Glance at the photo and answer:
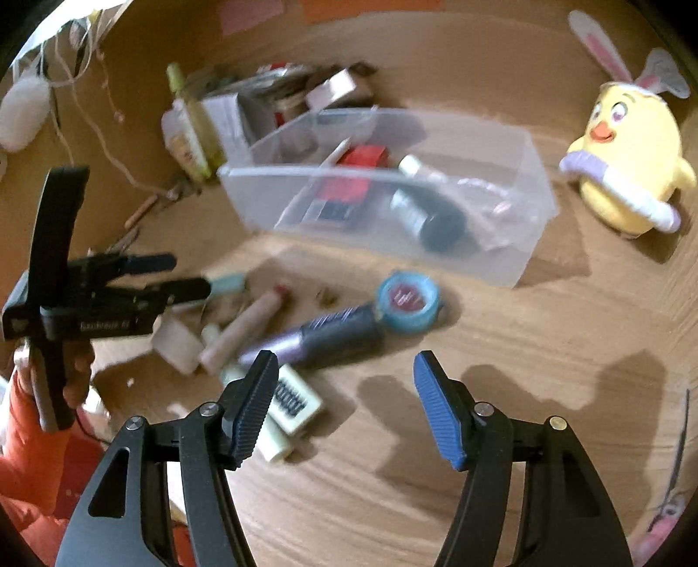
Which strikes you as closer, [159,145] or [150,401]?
[150,401]

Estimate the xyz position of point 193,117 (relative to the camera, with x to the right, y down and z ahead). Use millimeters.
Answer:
(-214, -244, 278)

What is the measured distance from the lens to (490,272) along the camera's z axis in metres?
0.171

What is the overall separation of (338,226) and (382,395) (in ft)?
0.428

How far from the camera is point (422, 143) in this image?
25.8cm

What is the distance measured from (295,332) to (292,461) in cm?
7.4

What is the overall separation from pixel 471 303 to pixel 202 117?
407 millimetres

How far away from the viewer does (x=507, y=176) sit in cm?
23.6

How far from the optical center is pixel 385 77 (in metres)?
0.298

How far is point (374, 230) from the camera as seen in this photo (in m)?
0.193

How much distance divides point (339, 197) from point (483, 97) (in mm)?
285

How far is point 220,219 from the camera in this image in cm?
29.7

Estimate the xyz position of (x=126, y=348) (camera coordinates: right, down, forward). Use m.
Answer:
(-0.211, 0.057, 0.192)

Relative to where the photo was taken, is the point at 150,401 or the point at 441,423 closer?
the point at 441,423

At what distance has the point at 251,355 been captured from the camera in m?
0.152

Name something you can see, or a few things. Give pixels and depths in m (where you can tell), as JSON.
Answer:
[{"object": "purple tube", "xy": [323, 336], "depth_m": 0.144}, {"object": "mahjong-style tile", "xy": [292, 401], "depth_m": 0.131}, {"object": "round blue compact", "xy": [408, 300], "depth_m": 0.161}, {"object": "clear plastic bin", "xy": [529, 174]}, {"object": "yellow bunny-eared plush", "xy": [628, 161]}]

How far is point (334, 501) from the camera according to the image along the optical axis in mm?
107

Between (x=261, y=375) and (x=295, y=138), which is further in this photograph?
(x=295, y=138)
